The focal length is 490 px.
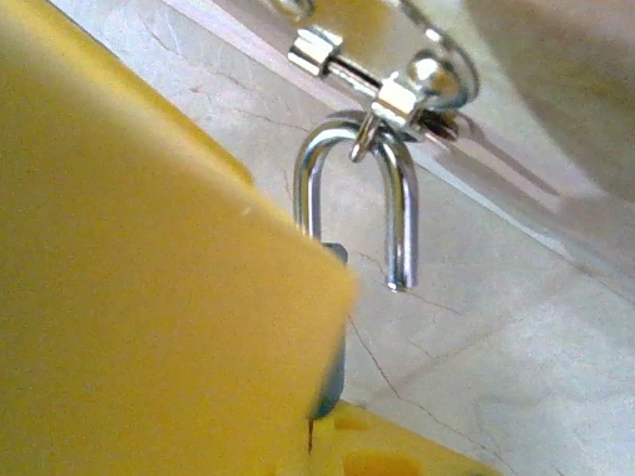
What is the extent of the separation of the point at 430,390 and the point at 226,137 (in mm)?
81

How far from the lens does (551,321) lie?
10.9 centimetres

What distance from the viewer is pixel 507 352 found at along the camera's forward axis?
0.11 metres

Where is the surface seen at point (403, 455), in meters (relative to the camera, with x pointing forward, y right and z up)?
(0.071, 0.012, -0.031)

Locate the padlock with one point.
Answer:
[405,214]

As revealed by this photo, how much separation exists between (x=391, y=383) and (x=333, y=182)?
0.05 meters

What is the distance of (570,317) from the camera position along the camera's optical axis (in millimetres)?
108

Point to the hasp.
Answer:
(366, 33)

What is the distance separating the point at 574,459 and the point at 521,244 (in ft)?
0.15

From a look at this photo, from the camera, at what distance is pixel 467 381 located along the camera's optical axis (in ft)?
0.37

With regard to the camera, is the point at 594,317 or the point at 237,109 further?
the point at 237,109

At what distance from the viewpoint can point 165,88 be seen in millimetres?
134

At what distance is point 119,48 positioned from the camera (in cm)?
13.8

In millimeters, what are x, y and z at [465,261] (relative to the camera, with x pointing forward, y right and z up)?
(114, 34, -5)

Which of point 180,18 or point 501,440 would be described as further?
point 180,18

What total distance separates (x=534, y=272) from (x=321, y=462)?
0.07 metres

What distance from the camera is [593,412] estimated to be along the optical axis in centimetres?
10.6

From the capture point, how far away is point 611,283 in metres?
0.11
